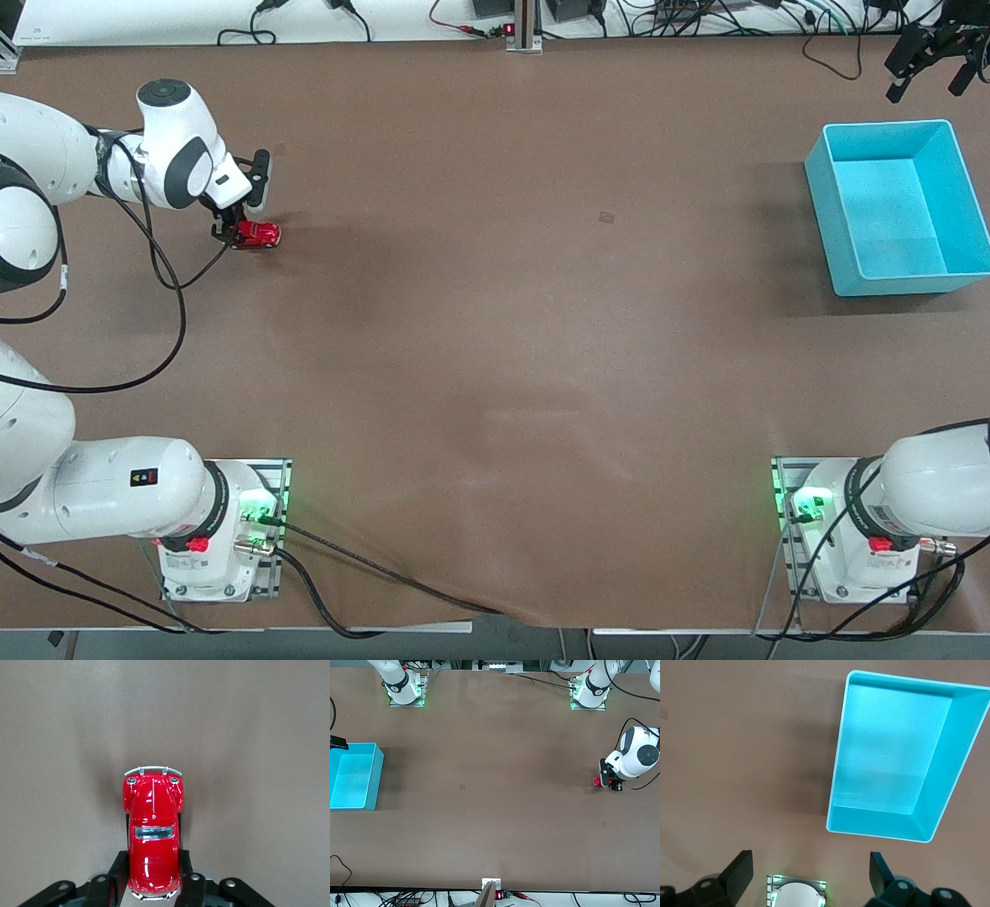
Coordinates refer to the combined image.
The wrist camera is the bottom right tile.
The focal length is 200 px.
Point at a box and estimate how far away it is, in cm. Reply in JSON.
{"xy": [942, 776], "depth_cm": 43.0}
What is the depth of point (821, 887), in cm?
67.0
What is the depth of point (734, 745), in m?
0.48
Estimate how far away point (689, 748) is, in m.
0.49
